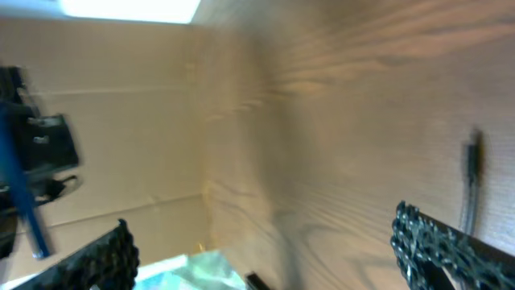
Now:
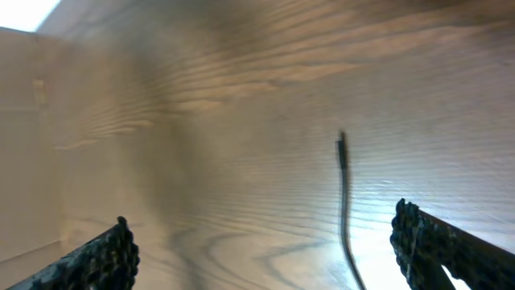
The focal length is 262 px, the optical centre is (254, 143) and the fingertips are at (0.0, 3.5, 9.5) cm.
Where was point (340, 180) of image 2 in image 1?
[465, 198]
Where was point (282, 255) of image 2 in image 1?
[378, 267]
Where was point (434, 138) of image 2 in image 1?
out of view
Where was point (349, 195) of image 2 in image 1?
[479, 220]
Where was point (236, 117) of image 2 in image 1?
[338, 101]
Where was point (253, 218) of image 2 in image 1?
[348, 216]
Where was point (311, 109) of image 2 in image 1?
[434, 96]
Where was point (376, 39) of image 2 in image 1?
out of view
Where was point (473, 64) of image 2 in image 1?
out of view
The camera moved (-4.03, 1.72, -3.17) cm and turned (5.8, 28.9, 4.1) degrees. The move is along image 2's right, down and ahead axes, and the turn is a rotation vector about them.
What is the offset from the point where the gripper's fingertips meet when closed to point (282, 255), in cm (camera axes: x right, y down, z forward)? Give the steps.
Same point in image 1: (378, 267)
Lens distortion: small
Corrected for the turn = (378, 267) rotated by (-5.8, -28.9, -4.1) degrees = (249, 282)
Parallax in x = 249 − 282 = -33 px
Pixels from centre = 249 − 254 = -5 px
Depth = (focal length × move right − pixels from centre × move ahead) / parallax = (262 × (-4.03) − (-5) × (-3.17)) / (-33) = (-1055.86 − 15.85) / (-33) = -1071.71 / (-33) = 32.5 cm
Right of the camera = (x − centre x) × depth / focal length = (282 − 254) × 32.5 / 262 = 3.5 cm
Down from the camera = (y − centre y) × depth / focal length = (255 − 143) × 32.5 / 262 = 13.9 cm
Offset = (right, down, depth) − fingertips = (3.5, 13.9, 32.5) − (0.0, 3.5, 9.5) = (3.5, 10.4, 23.0) cm
Between the fingers? no
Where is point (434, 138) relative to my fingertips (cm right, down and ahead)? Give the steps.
Same point in image 1: out of view, so can't triangulate
Depth ≈ 22.3 cm
Right of the camera = (x − centre x) × depth / focal length = (434 − 254) × 22.3 / 262 = 15.3 cm
Down from the camera = (y − centre y) × depth / focal length = (138 − 143) × 22.3 / 262 = -0.4 cm
Offset = (right, down, depth) − fingertips = (15.3, -0.4, 22.3) − (0.0, 3.5, 9.5) = (15.3, -3.9, 12.8) cm
Between the fingers? no
